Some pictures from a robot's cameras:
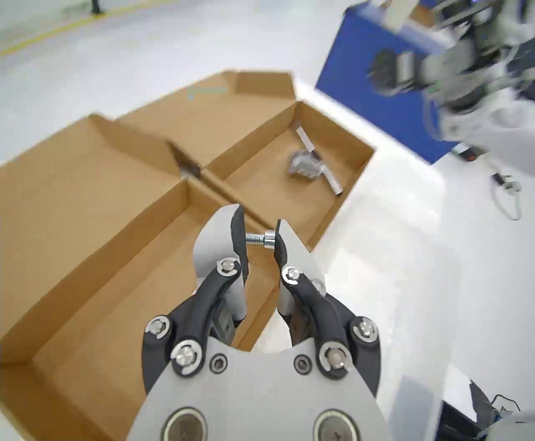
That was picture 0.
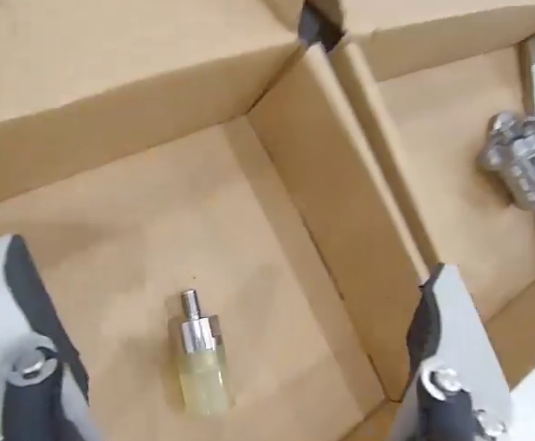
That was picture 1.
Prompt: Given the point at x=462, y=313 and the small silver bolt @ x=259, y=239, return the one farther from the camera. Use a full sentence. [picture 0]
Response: Of the point at x=462, y=313 and the small silver bolt @ x=259, y=239, the one sitting further away is the point at x=462, y=313.

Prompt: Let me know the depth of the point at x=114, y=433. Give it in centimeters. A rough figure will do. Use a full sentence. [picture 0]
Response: Looking through the camera, the point at x=114, y=433 is about 20 centimetres away.

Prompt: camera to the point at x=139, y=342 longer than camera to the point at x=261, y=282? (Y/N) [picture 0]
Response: N

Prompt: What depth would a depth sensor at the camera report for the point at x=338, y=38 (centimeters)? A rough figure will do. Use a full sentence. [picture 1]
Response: Measured from the camera, the point at x=338, y=38 is 23 centimetres away.

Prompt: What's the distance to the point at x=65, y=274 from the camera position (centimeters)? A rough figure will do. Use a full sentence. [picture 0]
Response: From the lens, the point at x=65, y=274 is about 21 centimetres away.

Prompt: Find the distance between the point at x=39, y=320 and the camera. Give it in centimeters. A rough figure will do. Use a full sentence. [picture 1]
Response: By my estimate, the point at x=39, y=320 is 9 centimetres from the camera.

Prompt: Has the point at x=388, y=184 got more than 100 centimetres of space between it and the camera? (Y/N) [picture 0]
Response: N

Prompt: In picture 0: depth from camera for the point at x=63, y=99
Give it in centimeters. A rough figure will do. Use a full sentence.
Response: The distance between the lens and the point at x=63, y=99 is 125 centimetres.

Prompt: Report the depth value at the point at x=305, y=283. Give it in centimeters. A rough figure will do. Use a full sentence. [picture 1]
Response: The estimated depth of the point at x=305, y=283 from the camera is 26 centimetres.

